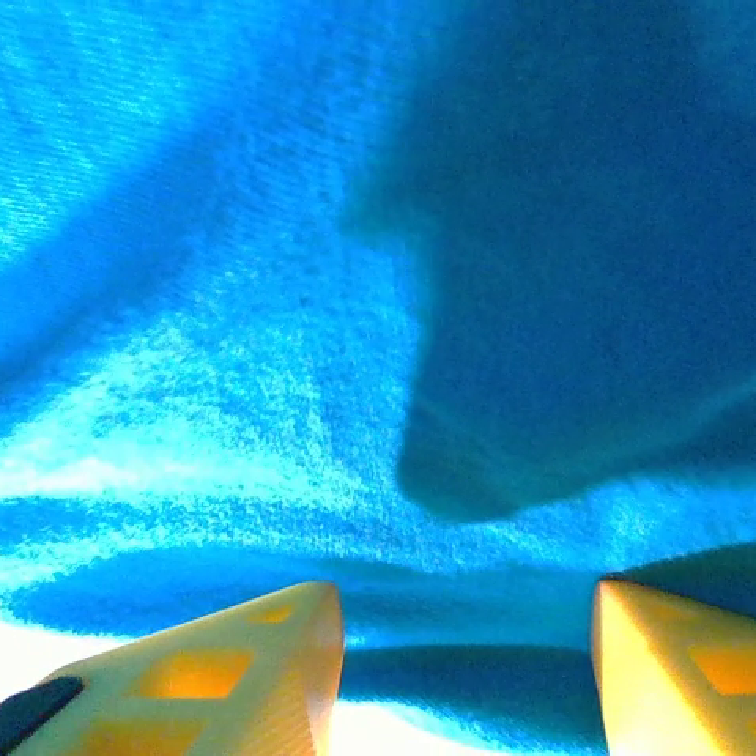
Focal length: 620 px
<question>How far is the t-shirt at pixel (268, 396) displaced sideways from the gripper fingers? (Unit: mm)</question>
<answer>26 mm left.</answer>
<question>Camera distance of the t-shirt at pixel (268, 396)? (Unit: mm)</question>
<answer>79 mm.</answer>
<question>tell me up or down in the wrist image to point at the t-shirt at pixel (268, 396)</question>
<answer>Up.</answer>
